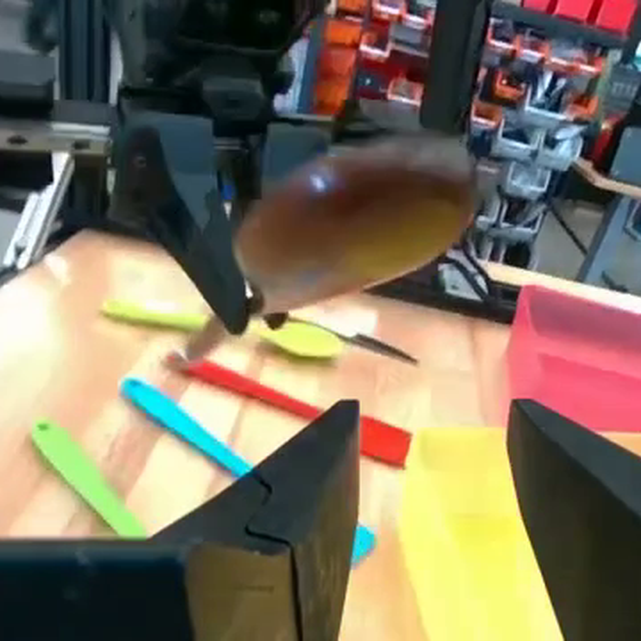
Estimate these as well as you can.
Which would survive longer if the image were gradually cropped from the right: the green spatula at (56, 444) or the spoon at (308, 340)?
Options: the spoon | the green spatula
the green spatula
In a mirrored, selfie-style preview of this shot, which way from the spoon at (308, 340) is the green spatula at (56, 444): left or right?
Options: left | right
right
